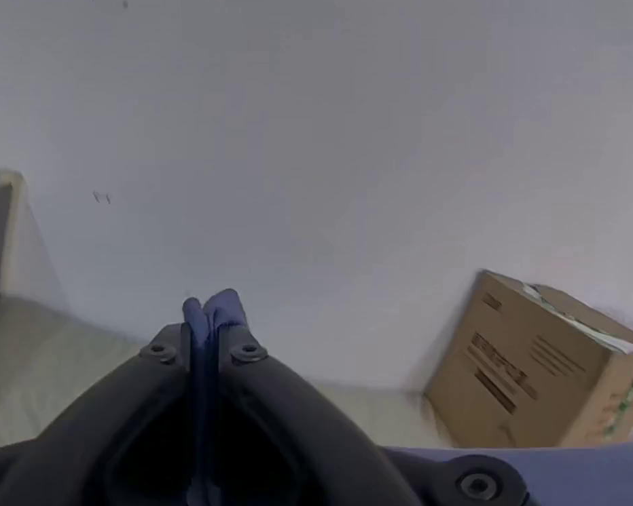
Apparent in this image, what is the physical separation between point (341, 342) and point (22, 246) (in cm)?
105.9

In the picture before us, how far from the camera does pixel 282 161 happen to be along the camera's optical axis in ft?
3.427

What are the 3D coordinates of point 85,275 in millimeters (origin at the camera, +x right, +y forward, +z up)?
(-673, 1011, -96)

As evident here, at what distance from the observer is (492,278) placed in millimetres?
1302

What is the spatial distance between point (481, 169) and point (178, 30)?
1.032 meters

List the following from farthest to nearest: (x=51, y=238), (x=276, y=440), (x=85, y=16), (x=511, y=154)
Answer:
(x=511, y=154) → (x=51, y=238) → (x=85, y=16) → (x=276, y=440)

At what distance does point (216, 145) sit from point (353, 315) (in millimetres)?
682

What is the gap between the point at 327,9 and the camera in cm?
93.5

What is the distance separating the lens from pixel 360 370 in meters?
1.341

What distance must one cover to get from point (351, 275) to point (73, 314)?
873mm

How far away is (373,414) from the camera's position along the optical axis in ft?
3.942

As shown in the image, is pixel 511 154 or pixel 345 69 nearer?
pixel 345 69

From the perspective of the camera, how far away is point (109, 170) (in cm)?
93.3

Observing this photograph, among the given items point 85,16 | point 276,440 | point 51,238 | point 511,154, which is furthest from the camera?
point 511,154

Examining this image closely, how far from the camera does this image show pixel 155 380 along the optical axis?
0.082 m

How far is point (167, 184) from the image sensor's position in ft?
3.240

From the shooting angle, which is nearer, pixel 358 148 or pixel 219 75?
pixel 219 75

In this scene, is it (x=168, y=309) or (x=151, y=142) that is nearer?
(x=151, y=142)

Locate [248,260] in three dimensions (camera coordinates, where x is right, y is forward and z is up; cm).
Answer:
(-19.4, 111.4, -2.2)

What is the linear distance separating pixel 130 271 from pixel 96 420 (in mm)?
1096

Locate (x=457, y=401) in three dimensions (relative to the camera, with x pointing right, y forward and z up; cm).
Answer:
(50.9, 127.9, -52.9)

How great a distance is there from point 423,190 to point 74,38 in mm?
1133

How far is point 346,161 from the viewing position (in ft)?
3.575
